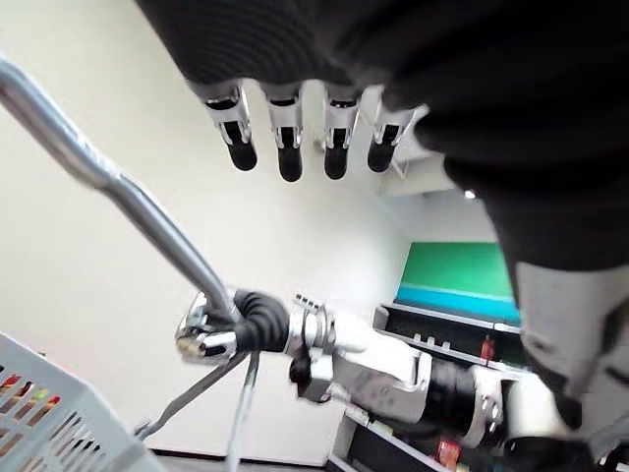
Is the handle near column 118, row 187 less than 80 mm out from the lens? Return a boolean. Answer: false
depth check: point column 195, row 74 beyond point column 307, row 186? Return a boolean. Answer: false
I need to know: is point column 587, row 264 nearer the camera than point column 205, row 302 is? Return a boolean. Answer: true
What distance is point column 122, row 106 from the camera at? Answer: approx. 1253 mm
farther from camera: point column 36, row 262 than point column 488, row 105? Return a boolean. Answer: true
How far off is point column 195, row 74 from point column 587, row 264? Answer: approx. 145 mm
